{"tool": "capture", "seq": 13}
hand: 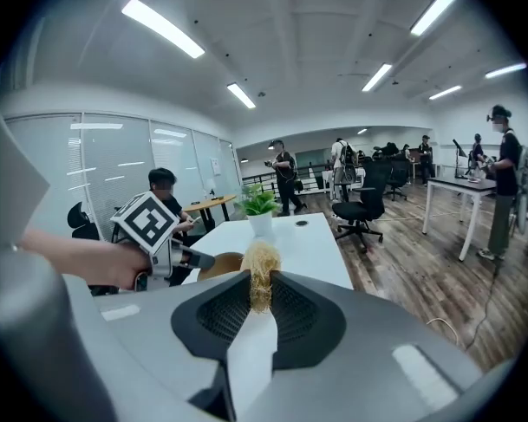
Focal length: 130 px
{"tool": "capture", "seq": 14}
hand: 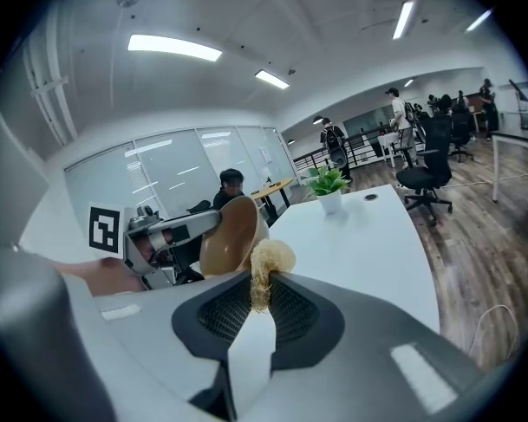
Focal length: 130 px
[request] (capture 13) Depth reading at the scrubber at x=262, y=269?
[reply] Approximately 0.102 m.
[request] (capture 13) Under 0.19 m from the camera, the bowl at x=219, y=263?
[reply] No.
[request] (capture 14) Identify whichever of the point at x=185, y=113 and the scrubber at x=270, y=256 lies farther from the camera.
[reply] The point at x=185, y=113.
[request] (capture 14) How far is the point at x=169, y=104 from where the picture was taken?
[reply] Approximately 1.652 m.
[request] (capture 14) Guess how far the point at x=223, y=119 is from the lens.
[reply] Approximately 2.512 m.
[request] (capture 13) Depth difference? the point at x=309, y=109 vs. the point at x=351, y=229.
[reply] Approximately 1.592 m.
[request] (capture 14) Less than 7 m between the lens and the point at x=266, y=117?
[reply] Yes.
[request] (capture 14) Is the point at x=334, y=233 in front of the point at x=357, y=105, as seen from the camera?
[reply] Yes.
